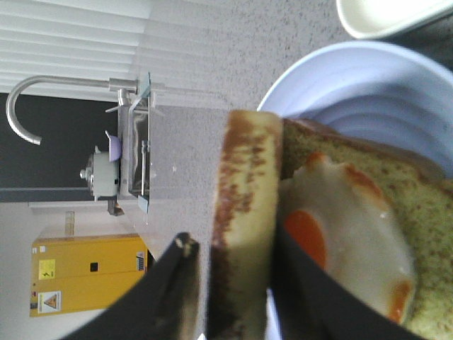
Say whether the arm needs to shift left or right to align with the white tray at [367, 19].
[a] left
[b] right
Answer:
b
Side offset from my fingertips to the thick bread at [249, 166] (meters)?
Answer:
Right by 0.005 metres.
How much reach is still needed along the approach axis to get level with the white tray at [367, 19]?
[a] 0.098 metres
[b] 0.168 metres
Answer:
a
